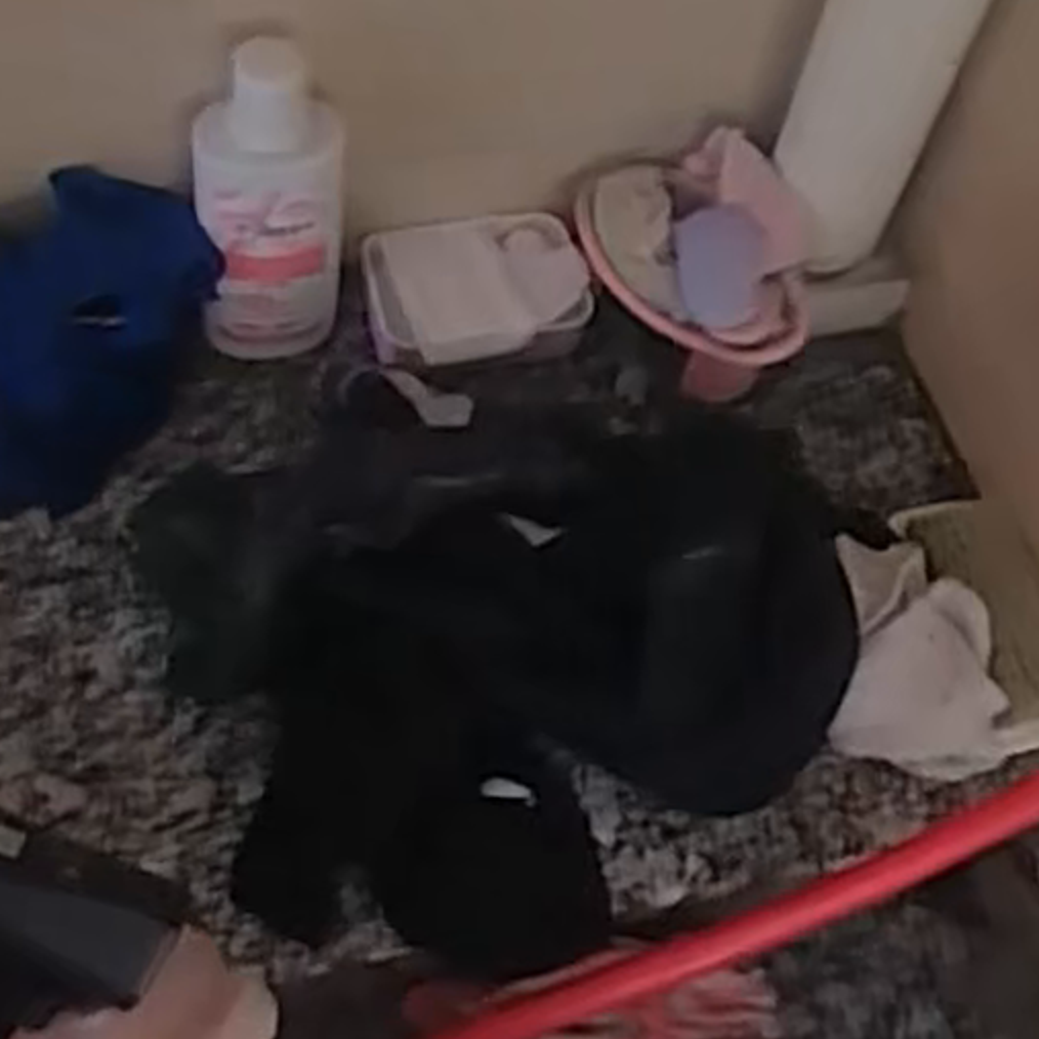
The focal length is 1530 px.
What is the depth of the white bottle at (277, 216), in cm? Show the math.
Opposite edges: (267, 33), (267, 359)
Real size ~ 17.5 cm
Size in pixels = 359 - 33 = 326 px
Distance from the camera = focal length * real size / size in pixels = 1530 * 17.5 / 326 = 82.1 cm
